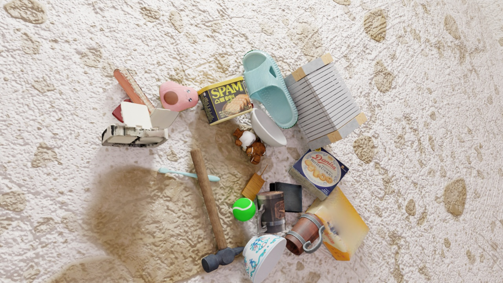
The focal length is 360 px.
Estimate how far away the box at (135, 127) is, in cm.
86.1
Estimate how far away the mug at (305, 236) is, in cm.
107.4
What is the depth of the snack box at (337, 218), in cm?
116.5
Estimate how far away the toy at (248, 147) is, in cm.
108.1
